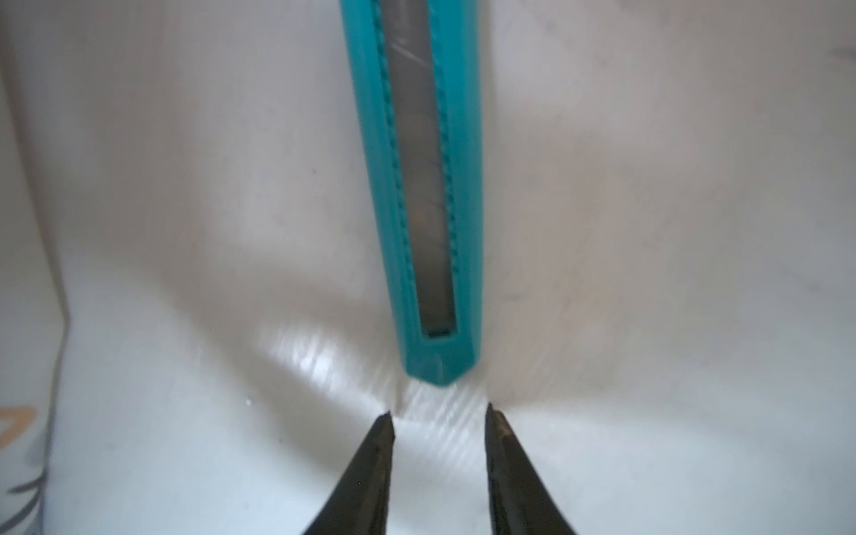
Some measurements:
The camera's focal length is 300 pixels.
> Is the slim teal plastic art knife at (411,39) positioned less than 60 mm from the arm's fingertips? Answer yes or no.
no
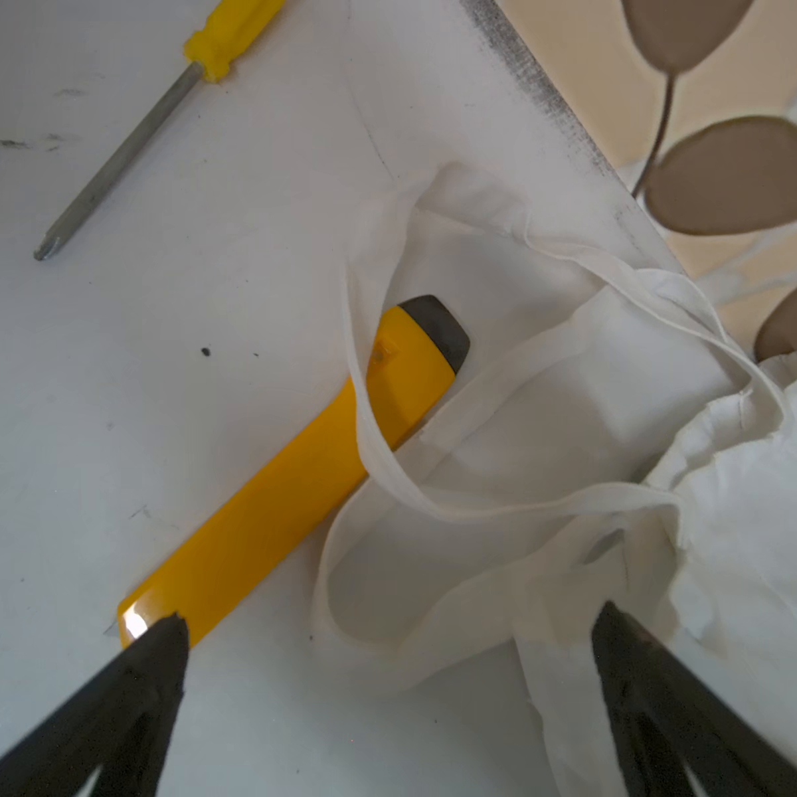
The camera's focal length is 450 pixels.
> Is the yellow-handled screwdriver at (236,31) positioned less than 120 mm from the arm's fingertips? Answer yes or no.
no
